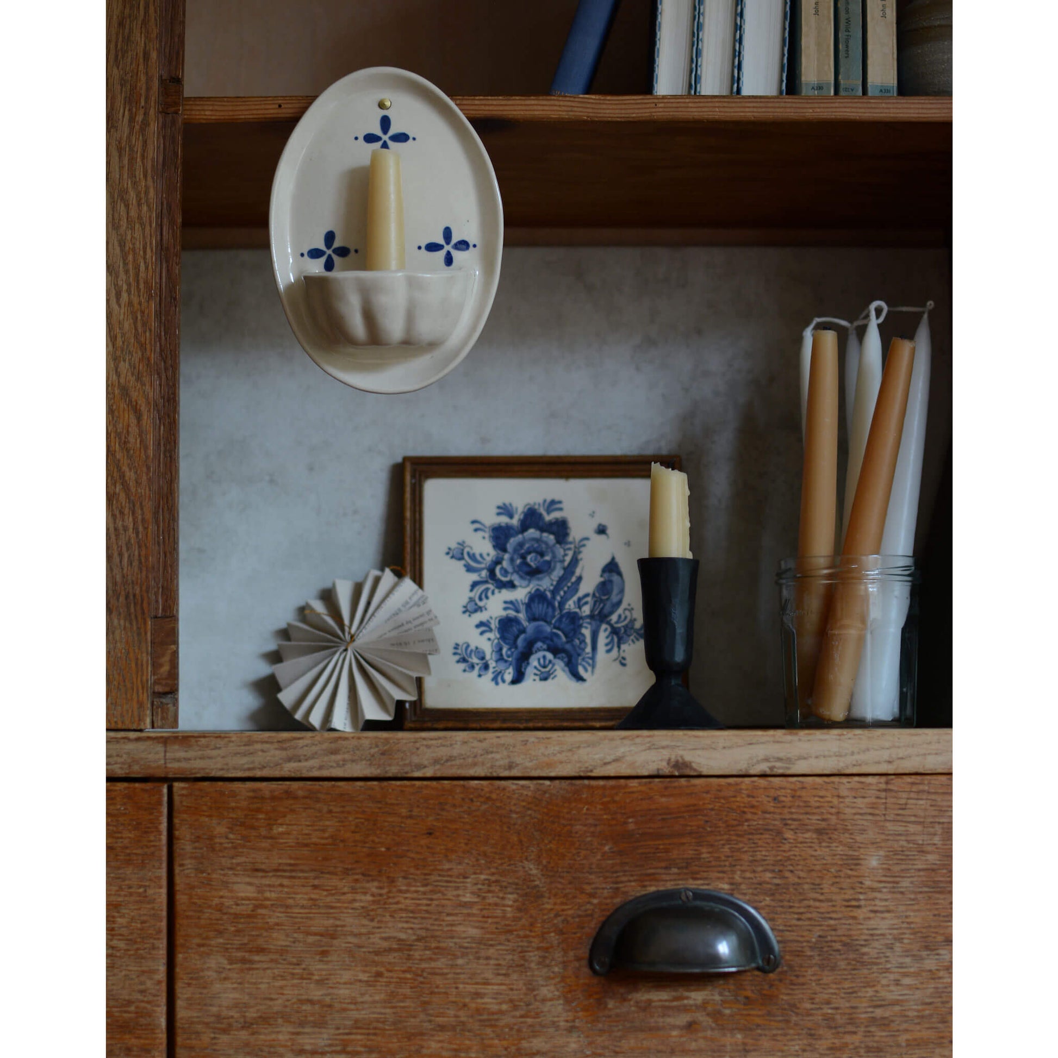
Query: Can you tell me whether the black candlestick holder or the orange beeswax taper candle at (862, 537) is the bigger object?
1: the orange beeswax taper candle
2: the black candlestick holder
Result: 1
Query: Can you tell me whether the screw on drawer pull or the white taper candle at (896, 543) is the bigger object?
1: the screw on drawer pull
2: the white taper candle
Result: 2
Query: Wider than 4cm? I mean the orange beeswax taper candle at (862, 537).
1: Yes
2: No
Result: 2
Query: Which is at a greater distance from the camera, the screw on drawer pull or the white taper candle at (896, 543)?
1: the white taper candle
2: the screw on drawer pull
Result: 1
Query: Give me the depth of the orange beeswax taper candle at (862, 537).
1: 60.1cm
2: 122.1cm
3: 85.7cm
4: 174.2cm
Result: 3
